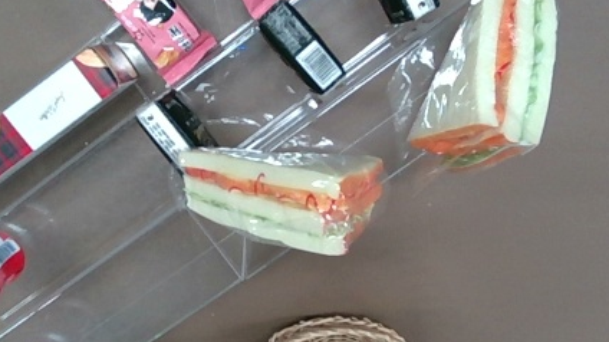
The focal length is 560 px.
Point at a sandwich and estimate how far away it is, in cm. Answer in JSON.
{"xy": [309, 203], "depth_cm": 33.3}
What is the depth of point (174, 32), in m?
0.484
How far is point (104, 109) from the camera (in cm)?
55.4
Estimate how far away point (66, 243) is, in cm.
59.3
